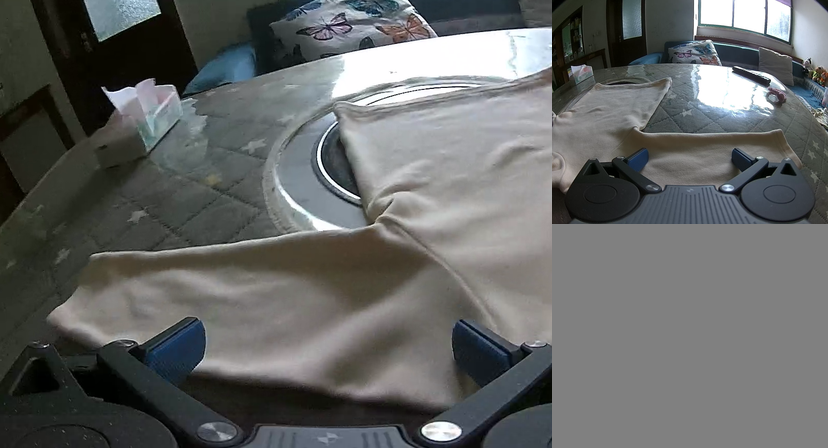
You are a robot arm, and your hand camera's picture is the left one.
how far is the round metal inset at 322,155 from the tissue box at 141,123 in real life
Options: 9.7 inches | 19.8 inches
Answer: 9.7 inches
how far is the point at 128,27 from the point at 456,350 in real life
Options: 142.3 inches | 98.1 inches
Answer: 98.1 inches
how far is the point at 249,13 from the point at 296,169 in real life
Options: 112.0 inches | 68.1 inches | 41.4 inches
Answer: 68.1 inches
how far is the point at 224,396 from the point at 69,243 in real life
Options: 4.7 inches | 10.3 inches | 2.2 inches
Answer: 10.3 inches
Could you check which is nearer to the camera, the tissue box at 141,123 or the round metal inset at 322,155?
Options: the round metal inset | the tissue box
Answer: the round metal inset
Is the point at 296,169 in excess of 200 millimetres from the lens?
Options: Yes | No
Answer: Yes
